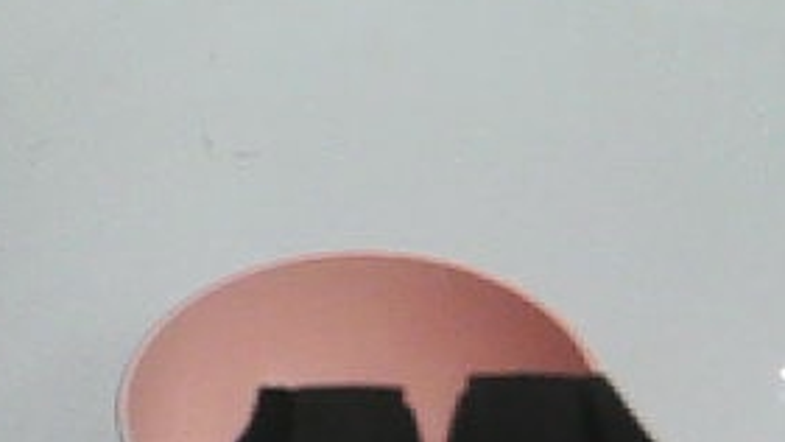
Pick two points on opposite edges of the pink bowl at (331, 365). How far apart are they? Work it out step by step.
Real size ≈ 13.8 cm
Edge pixels: (122, 431), (564, 325)
Size in the image = √((564 - 122)² + (431 - 325)²) = 455 px
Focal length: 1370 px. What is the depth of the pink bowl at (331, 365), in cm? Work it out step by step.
Depth = focal length × real size / size in the image = 1370 × 13.8 / 455 = 41.6 cm
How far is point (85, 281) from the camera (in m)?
0.53
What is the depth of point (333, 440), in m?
0.10
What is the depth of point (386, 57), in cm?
72.2
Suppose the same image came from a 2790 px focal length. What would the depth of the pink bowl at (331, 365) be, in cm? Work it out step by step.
Depth = focal length × real size / size in the image = 2790 × 13.8 / 455 = 84.6 cm
